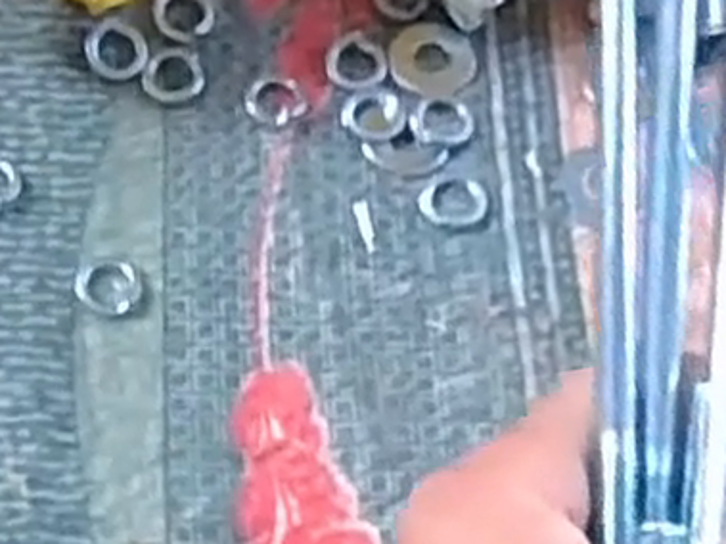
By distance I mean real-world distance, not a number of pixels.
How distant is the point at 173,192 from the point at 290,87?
3.6 cm

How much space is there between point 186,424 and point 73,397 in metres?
0.023

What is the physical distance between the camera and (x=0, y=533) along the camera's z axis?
10.08 inches

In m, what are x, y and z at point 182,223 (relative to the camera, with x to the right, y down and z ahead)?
(-0.037, -0.010, 0.288)

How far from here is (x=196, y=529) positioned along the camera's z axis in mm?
264

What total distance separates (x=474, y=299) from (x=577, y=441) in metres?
0.065

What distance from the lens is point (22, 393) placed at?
0.267 metres

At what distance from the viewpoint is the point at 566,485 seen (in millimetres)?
229

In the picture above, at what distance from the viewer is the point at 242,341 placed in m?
0.281

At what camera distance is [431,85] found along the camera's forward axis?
311 mm

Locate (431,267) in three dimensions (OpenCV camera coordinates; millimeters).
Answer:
(13, -1, 295)

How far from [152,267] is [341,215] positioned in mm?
42

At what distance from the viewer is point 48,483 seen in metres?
0.261

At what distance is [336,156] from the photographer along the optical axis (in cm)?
30.1

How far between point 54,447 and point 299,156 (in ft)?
0.270

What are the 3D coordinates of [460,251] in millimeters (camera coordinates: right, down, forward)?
(19, -4, 297)

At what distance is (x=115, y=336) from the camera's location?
0.276 m
